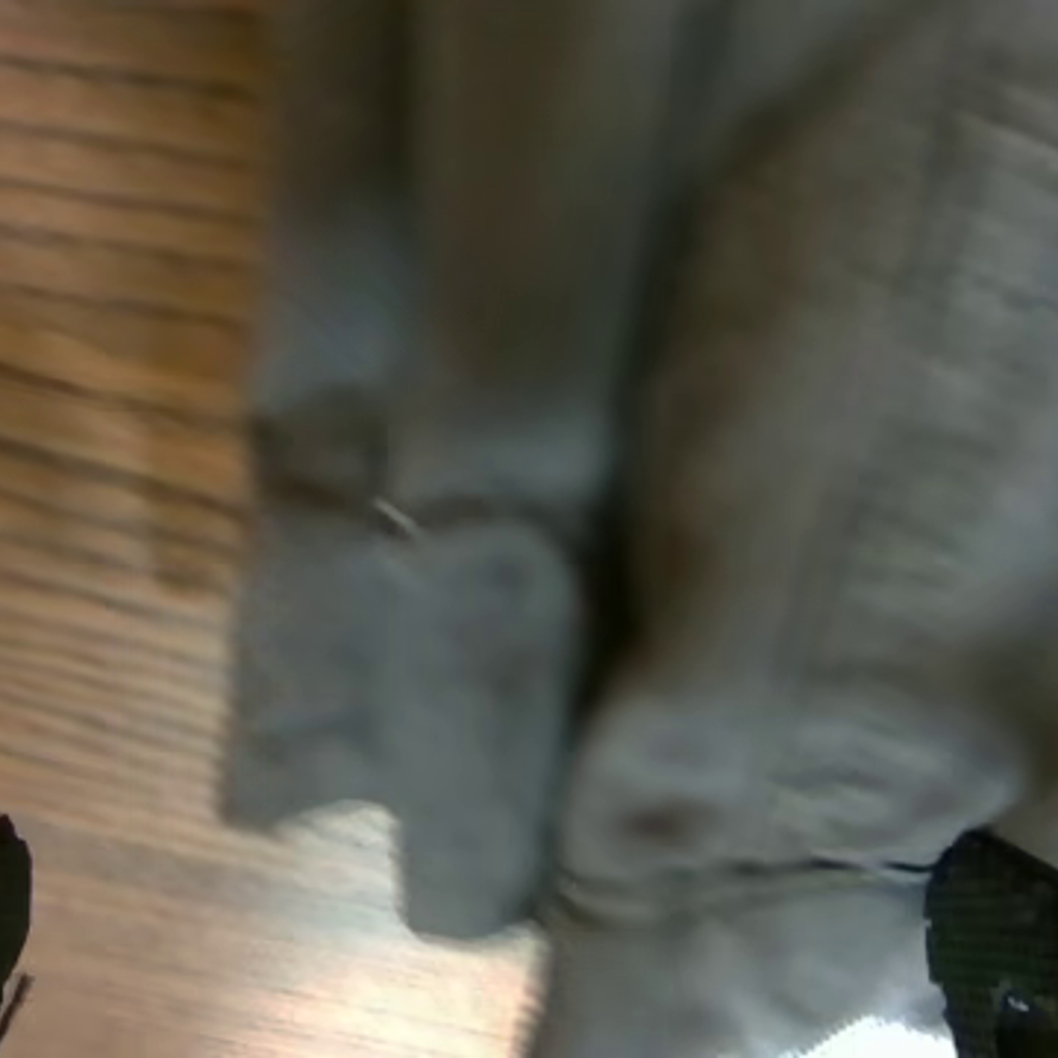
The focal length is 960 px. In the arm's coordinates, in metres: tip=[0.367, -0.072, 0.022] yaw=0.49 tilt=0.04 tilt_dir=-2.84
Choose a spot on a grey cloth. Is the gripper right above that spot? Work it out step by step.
Grey cloth: at (839, 395)
Where the gripper would land: (486, 705)
Gap right in the image ≈ 0.037 m
Gap up in the image ≈ 0.042 m
Image right, in the arm's axes = (cos(yaw), sin(yaw)) = (cos(0.49), sin(0.49)) = (0.882, 0.471)
Image up, in the arm's axes = (-sin(yaw), cos(yaw)) = (-0.471, 0.882)
Move = gap right × image right + gap up × image up = 0.037 × (0.882, 0.471) + 0.042 × (-0.471, 0.882) = (0.013, 0.054) m
New position = tip + move = (0.367, -0.072) + (0.013, 0.054) = (0.380, -0.018) m
Distance to move = √(0.013² + 0.054²) = 0.056 m
Lined up (within 0.02 m)? 0.056 ≥ 0.02, so no
